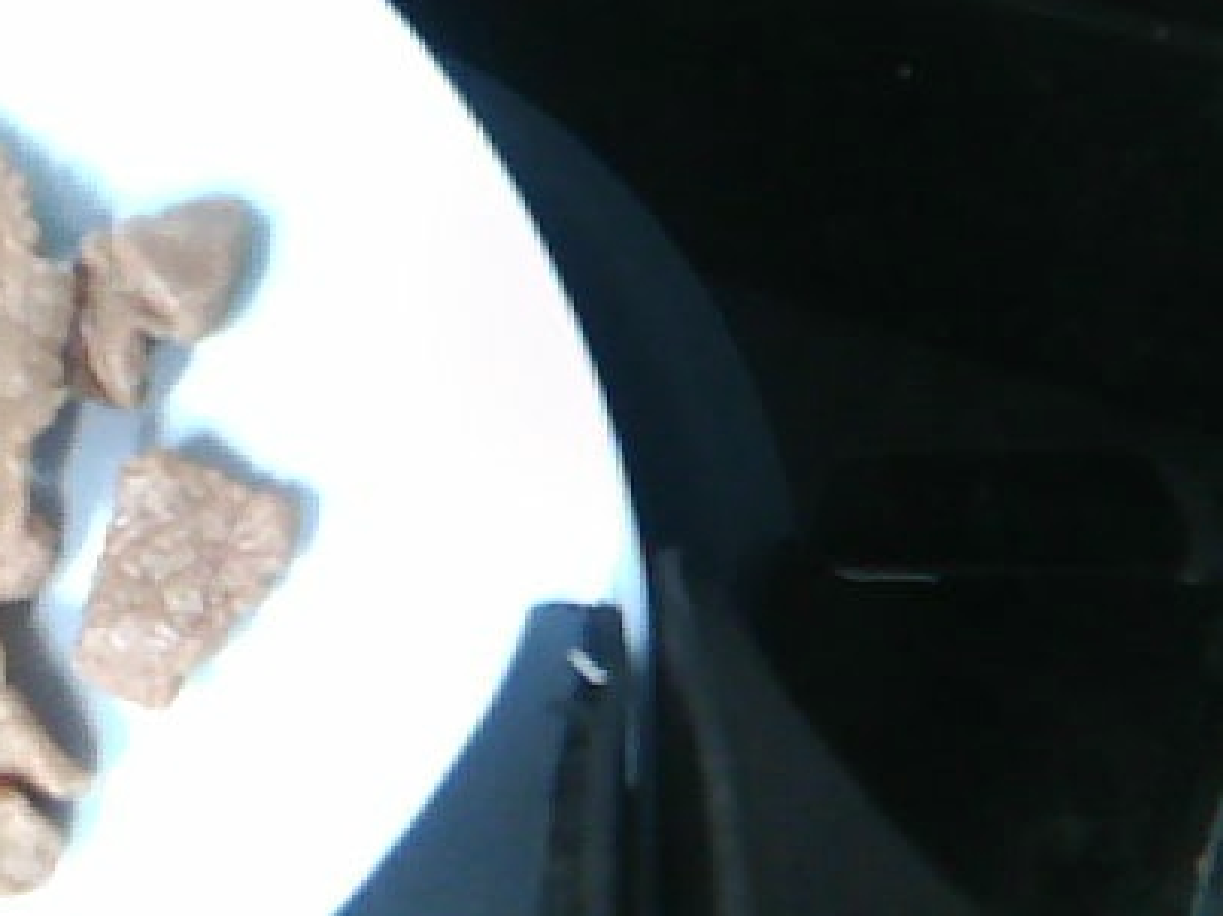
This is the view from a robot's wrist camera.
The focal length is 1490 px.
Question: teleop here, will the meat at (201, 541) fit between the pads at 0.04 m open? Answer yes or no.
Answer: yes

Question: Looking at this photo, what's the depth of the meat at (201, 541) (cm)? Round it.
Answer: It's about 15 cm away.

